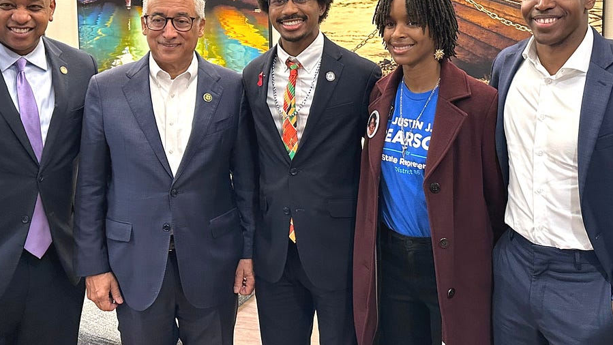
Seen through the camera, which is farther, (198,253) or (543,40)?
(198,253)

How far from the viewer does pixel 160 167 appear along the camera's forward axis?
2.33m

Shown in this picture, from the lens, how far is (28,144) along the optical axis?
2358 mm

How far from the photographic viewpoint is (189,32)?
92.8 inches

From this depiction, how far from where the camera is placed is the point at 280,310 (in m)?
2.41

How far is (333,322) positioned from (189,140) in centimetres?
71

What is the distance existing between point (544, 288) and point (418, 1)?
2.79 ft

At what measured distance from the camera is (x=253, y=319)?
3.60 meters

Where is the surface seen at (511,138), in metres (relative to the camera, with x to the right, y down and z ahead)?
(0.55, -0.09, 2.01)

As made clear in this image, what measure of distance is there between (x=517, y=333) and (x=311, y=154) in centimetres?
80

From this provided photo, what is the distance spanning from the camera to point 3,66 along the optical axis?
7.86 feet

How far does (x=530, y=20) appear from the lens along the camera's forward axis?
76.5 inches

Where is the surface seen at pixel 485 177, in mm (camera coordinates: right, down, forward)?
(506, 14, 2123)

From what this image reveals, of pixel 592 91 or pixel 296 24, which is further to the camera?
pixel 296 24

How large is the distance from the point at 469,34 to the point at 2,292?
170 inches

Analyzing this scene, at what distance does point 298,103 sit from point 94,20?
5318 mm

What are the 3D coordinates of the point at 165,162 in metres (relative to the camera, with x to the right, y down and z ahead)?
(-0.42, -0.03, 2.33)

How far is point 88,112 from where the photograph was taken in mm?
2380

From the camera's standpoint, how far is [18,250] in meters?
2.36

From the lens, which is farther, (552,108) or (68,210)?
(68,210)

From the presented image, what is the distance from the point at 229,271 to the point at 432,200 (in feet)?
2.40
